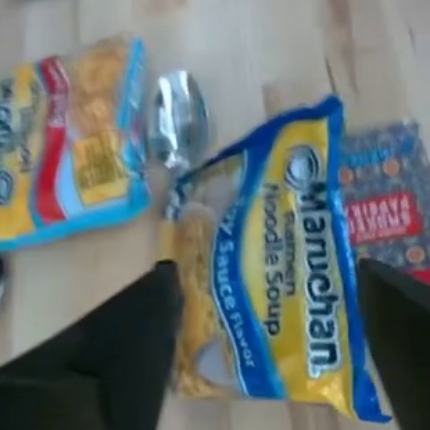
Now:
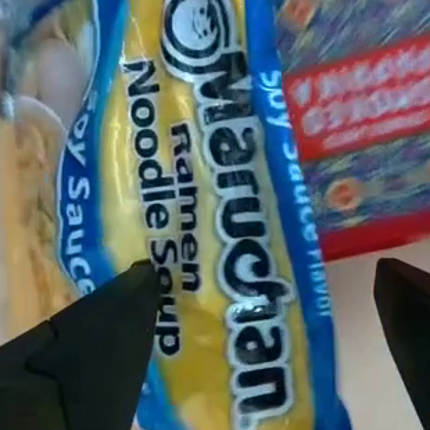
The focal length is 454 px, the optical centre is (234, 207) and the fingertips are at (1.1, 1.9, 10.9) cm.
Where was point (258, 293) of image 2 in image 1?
[322, 300]
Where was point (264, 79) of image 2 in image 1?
[333, 194]
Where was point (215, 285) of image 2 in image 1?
[302, 294]
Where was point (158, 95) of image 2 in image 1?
[279, 198]
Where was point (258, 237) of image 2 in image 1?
[324, 270]
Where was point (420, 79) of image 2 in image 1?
[402, 212]
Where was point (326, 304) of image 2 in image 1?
[358, 307]
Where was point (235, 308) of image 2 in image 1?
[310, 307]
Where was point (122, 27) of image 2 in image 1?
[264, 168]
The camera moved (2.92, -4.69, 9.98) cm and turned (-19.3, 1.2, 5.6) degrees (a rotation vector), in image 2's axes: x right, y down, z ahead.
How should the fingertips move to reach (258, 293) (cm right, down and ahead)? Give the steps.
In image 1: (322, 300)
Lens distortion: small
Without the rotation = (322, 300) rotated by (19.3, -1.2, -5.6) degrees = (312, 137)
Parallax in y = 137 − 293 = -156 px
Pixels from centre = 137 − 207 = -70 px
Depth = (focal length × move down − pixels from centre × move ahead) ÷ parallax = (454 × (-4.69) − (-70) × 9.98) ÷ (-156) = (-2129.26 − (-698.6)) ÷ (-156) = -1430.66 ÷ (-156) = 9.2 cm
Right of the camera = (x − centre x) × depth ÷ focal length = (258 − 234) × 9.2 ÷ 454 = 0.5 cm
Down from the camera = (y − centre y) × depth ÷ focal length = (293 − 207) × 9.2 ÷ 454 = 1.7 cm
From the fingertips = (right, down, depth) − fingertips = (0.5, 1.7, 9.2) − (1.1, 1.9, 10.9) = (-0.6, -0.2, -1.7) cm
Between the fingers? yes
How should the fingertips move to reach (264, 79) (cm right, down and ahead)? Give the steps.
In image 1: (333, 194)
Lens distortion: small
Without the rotation = (333, 194) rotated by (19.3, -1.2, -5.6) degrees = (320, 24)
Parallax in x = 320 − 264 = 56 px
Pixels from centre = 320 − 234 = 86 px
Depth = (focal length × move right − pixels from centre × move ahead) ÷ parallax = (454 × 2.92 − 86 × 9.98) ÷ 56 = (1325.68 − 858.28) ÷ 56 = 467.4 ÷ 56 = 8.3 cm
Right of the camera = (x − centre x) × depth ÷ focal length = (264 − 234) × 8.3 ÷ 454 = 0.5 cm
Down from the camera = (y − centre y) × depth ÷ focal length = (79 − 207) × 8.3 ÷ 454 = -2.3 cm
From the fingertips = (right, down, depth) − fingertips = (0.5, -2.3, 8.3) − (1.1, 1.9, 10.9) = (-0.6, -4.2, -2.6) cm
Between the fingers? no
